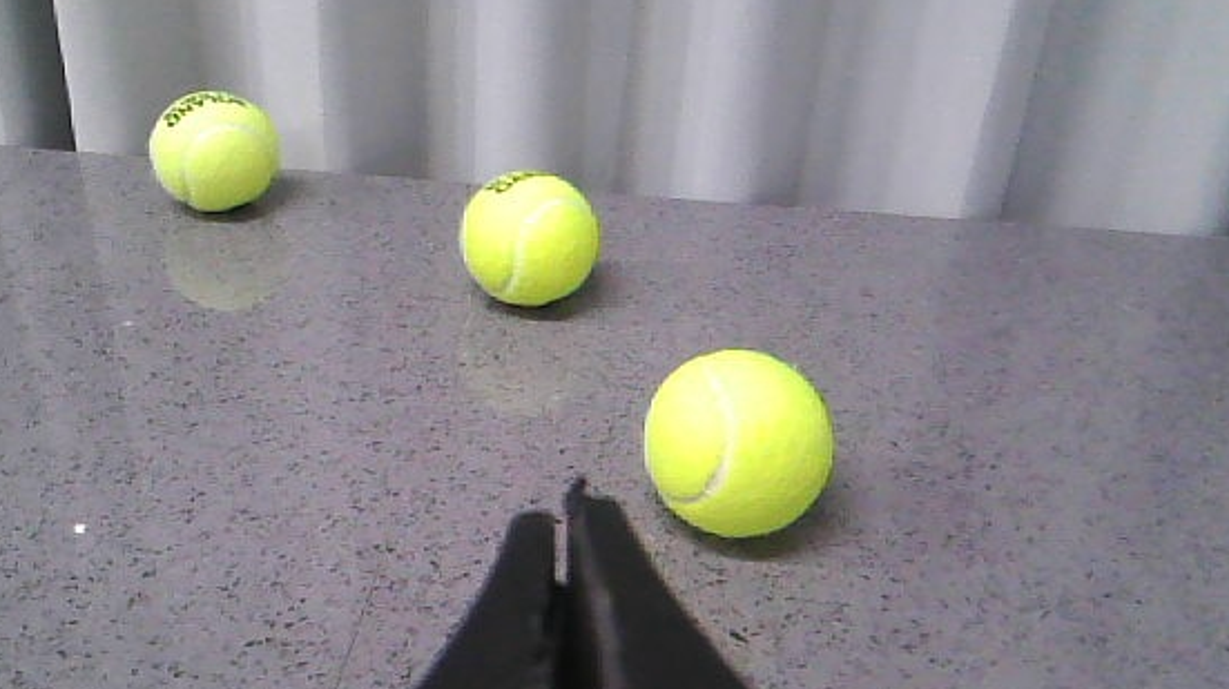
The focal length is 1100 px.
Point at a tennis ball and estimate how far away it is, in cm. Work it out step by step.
Position in the image: (737, 424)
Opposite edges: (645, 443), (833, 443)
Apparent size = 833 − 645 = 188 px
Actual size ≈ 6.5 cm
Depth = focal length × actual size ÷ apparent size = 1100 × 6.5 ÷ 188 = 38.0 cm
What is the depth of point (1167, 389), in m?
0.51
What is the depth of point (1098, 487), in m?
0.44
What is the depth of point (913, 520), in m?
0.41
